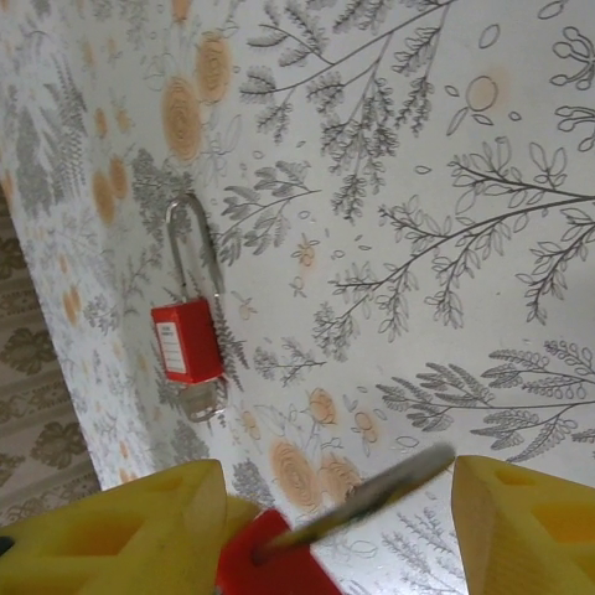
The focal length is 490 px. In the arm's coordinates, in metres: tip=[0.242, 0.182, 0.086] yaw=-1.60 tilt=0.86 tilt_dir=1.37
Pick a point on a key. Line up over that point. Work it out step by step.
Key: pixel (285, 560)
Where the gripper would land: (528, 367)
Offset right in the picture ≈ -0.016 m
Offset up in the picture ≈ -0.030 m
Picture right, in the arm's axes = (cos(yaw), sin(yaw)) = (cos(-1.60), sin(-1.60)) = (-0.029, -1.000)
Picture up, in the arm's axes = (-sin(yaw), cos(yaw)) = (1.000, -0.029)
Move = offset right × picture right + offset up × picture up = -0.016 × (-0.029, -1.000) + (-0.030) × (1.000, -0.029) = (-0.030, 0.017) m
Target = tip + move = (0.242, 0.182) + (-0.030, 0.017) = (0.212, 0.199) m
Length of the move = √((-0.030)² + 0.017²) = 0.034 m
Lined up before the move (within 0.02 m)? 0.034 ≥ 0.02, so no
